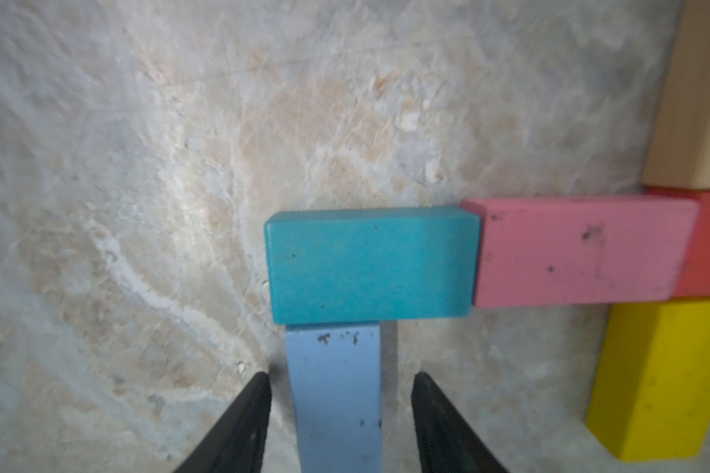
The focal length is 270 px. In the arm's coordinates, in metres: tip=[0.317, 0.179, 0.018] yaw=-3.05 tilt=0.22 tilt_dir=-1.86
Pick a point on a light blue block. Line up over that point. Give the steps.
Light blue block: pixel (333, 410)
Where the gripper would land: (345, 387)
Gap right in the image ~ -0.004 m
Gap up in the image ~ 0.001 m
Image right, in the arm's axes = (cos(yaw), sin(yaw)) = (cos(-3.05), sin(-3.05)) = (-0.996, -0.091)
Image up, in the arm's axes = (-sin(yaw), cos(yaw)) = (0.091, -0.996)
Move = gap right * image right + gap up * image up = -0.004 * (-0.996, -0.091) + 0.001 * (0.091, -0.996) = (0.004, -0.001) m
Target = tip + move = (0.317, 0.179) + (0.004, -0.001) = (0.321, 0.178) m
Length of the move = sqrt(0.004**2 + (-0.001)**2) = 0.004 m
Lined up before the move (within 0.02 m)? 0.004 < 0.02, so yes
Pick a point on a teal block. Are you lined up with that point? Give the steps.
Teal block: pixel (371, 265)
Where the gripper would land: (345, 387)
Gap right in the image ~ 0.007 m
Gap up in the image ~ 0.046 m
Image right, in the arm's axes = (cos(yaw), sin(yaw)) = (cos(-3.05), sin(-3.05)) = (-0.996, -0.091)
Image up, in the arm's axes = (-sin(yaw), cos(yaw)) = (0.091, -0.996)
Move = gap right * image right + gap up * image up = 0.007 * (-0.996, -0.091) + 0.046 * (0.091, -0.996) = (-0.003, -0.046) m
Target = tip + move = (0.317, 0.179) + (-0.003, -0.046) = (0.314, 0.133) m
Length of the move = sqrt((-0.003)**2 + (-0.046)**2) = 0.046 m
Lined up (within 0.02 m)? 0.046 >= 0.02, so no
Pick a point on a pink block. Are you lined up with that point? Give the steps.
Pink block: pixel (576, 249)
Where the gripper would land: (345, 387)
Gap right in the image ~ 0.066 m
Gap up in the image ~ 0.050 m
Image right, in the arm's axes = (cos(yaw), sin(yaw)) = (cos(-3.05), sin(-3.05)) = (-0.996, -0.091)
Image up, in the arm's axes = (-sin(yaw), cos(yaw)) = (0.091, -0.996)
Move = gap right * image right + gap up * image up = 0.066 * (-0.996, -0.091) + 0.050 * (0.091, -0.996) = (-0.061, -0.056) m
Target = tip + move = (0.317, 0.179) + (-0.061, -0.056) = (0.256, 0.123) m
Length of the move = sqrt((-0.061)**2 + (-0.056)**2) = 0.083 m
Lined up (within 0.02 m)? 0.083 >= 0.02, so no
